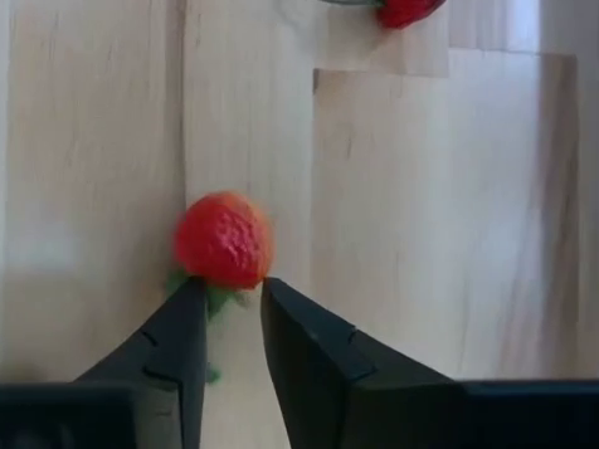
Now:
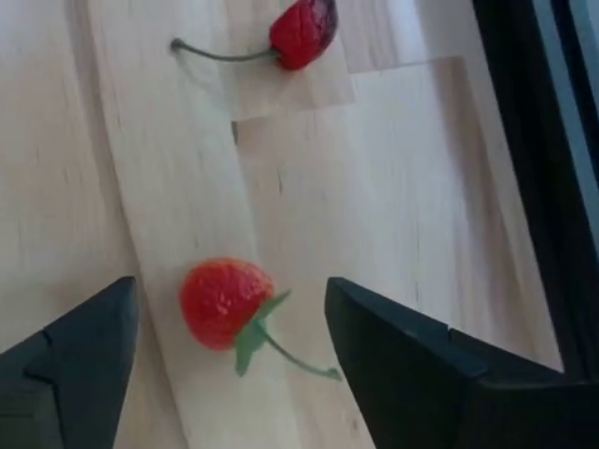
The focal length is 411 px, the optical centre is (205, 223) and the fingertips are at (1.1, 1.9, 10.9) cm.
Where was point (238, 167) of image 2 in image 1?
[310, 116]
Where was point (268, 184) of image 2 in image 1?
[337, 141]
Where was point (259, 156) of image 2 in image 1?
[334, 111]
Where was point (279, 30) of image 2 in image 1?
out of view
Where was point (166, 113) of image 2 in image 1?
[248, 44]
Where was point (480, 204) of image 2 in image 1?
[556, 221]
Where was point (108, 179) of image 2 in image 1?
[174, 97]
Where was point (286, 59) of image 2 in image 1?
[386, 12]
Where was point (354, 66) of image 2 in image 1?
[456, 39]
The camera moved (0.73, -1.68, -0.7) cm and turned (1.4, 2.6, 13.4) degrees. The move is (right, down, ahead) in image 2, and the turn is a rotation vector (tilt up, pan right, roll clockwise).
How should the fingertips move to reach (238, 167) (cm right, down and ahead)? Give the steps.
Same point in image 1: (310, 116)
Lens distortion: small
With the camera's turn undone = (310, 116) rotated by (-1.4, -2.6, -13.4) degrees = (264, 109)
Disparity in y = 109 - 167 = -58 px
Pixels from centre = 109 - 223 = -114 px
Depth = (focal length × move down - pixels from centre × move ahead) / disparity = (411 × (-1.68) - (-114) × (-0.7)) / (-58) = (-690.48 - 79.8) / (-58) = -770.28 / (-58) = 13.3 cm
Right of the camera = (x - centre x) × depth / focal length = (238 - 205) × 13.3 / 411 = 1.1 cm
Down from the camera = (y - centre y) × depth / focal length = (167 - 223) × 13.3 / 411 = -1.8 cm
Offset = (right, down, depth) - fingertips = (1.1, -1.8, 13.3) - (1.1, 1.9, 10.9) = (0.0, -3.7, 2.4) cm
Would closing now pinch that exact spot? no
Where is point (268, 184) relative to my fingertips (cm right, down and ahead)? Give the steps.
Same point in image 1: (337, 141)
Lens distortion: small
With the camera's turn undone = (337, 141) rotated by (-1.4, -2.6, -13.4) degrees = (295, 127)
Disparity in y = 127 - 184 = -57 px
Pixels from centre = 127 - 223 = -96 px
Depth = (focal length × move down - pixels from centre × move ahead) / disparity = (411 × (-1.68) - (-96) × (-0.7)) / (-57) = (-690.48 - 67.2) / (-57) = -757.68 / (-57) = 13.3 cm
Right of the camera = (x - centre x) × depth / focal length = (268 - 205) × 13.3 / 411 = 2.0 cm
Down from the camera = (y - centre y) × depth / focal length = (184 - 223) × 13.3 / 411 = -1.3 cm
Offset = (right, down, depth) - fingertips = (2.0, -1.3, 13.3) - (1.1, 1.9, 10.9) = (0.9, -3.2, 2.4) cm
Would closing now pinch that exact spot? no
